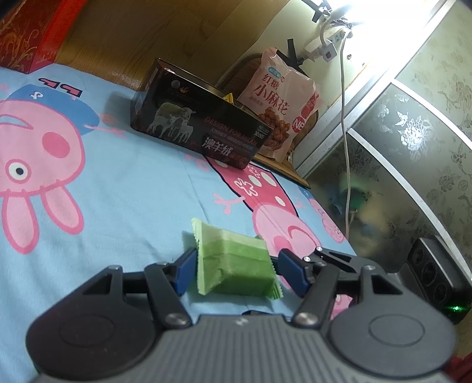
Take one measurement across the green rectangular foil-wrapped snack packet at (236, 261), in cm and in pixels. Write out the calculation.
Physical size ≈ 4.8 cm
Endpoints: (235, 295), (238, 233)
Size in pixels = √((238 - 235)² + (295 - 233)²) = 62 px
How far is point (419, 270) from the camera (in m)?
0.145
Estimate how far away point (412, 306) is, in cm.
4.9
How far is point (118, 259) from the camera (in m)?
0.113
